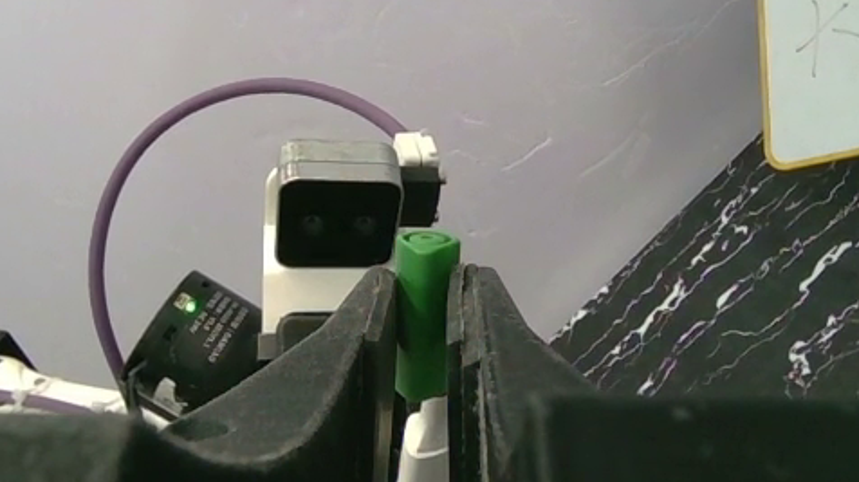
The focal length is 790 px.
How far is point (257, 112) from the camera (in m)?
0.701
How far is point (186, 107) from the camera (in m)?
0.665
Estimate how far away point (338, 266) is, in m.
0.279
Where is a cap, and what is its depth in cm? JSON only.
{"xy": [421, 307], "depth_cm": 14.2}
